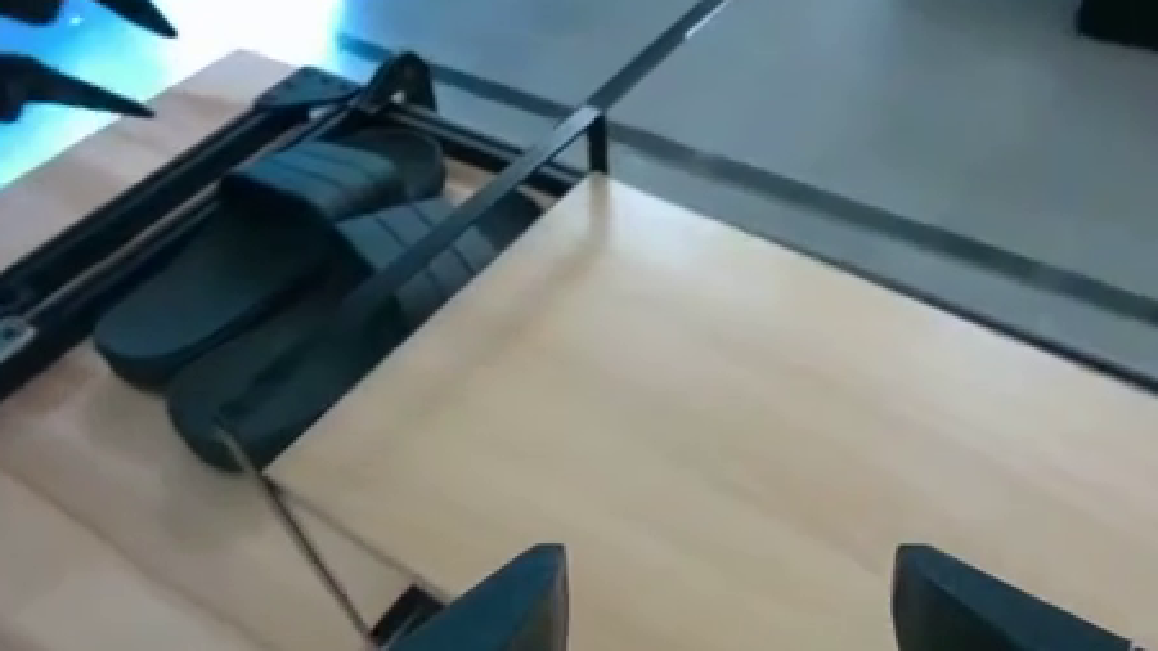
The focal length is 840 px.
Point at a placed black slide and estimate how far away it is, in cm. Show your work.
Position in the image: (245, 263)
Opposite edges: (101, 353), (404, 132)
Size in pixels = √((404 - 101)² + (353 - 132)²) = 375 px
Actual size ≈ 24.9 cm
Depth = focal length × actual size / size in pixels = 840 × 24.9 / 375 = 55.8 cm
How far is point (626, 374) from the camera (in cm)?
31.0
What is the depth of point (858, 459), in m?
0.283
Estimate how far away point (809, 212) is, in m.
1.924
